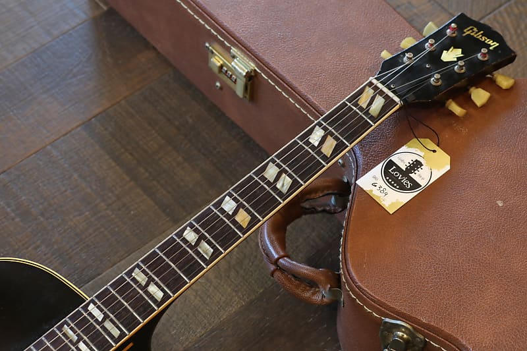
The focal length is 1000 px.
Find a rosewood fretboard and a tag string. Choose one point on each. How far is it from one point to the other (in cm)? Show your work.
Rosewood fretboard: at (217, 226), depth ≈ 100.5 cm
Tag string: at (424, 124), depth ≈ 106.1 cm
Offset in the image plane ≈ 24.2 cm
Depth offset = 106.1 - 100.5 = 5.6 cm
Straight-line distance = √(offset in the image plane² + depth offset²) = √(24.2² + 5.6²) = 24.8 cm
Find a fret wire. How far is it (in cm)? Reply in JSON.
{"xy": [110, 315], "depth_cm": 97.2}
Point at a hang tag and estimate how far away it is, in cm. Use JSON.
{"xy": [405, 174], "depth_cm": 103.8}
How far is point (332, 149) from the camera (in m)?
1.030
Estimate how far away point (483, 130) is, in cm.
106.1
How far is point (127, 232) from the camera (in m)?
1.181
